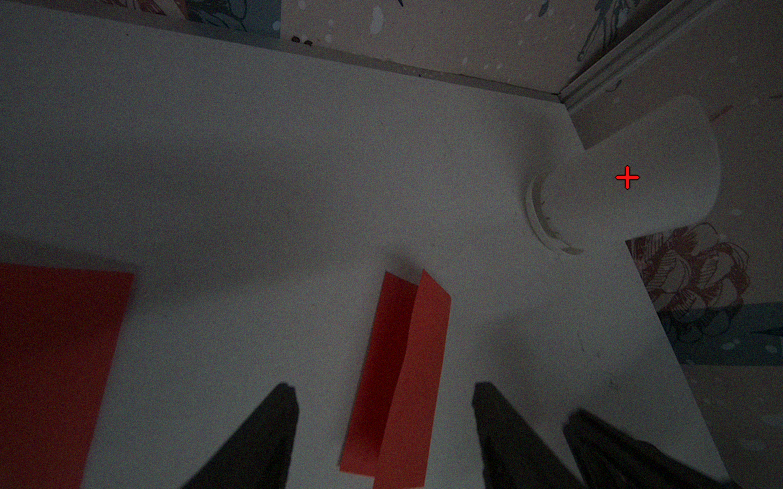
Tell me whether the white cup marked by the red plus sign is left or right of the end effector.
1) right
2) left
1)

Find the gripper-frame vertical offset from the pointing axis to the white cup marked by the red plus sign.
1.6 cm up

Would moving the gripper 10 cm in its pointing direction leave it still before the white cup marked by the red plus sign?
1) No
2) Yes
2)

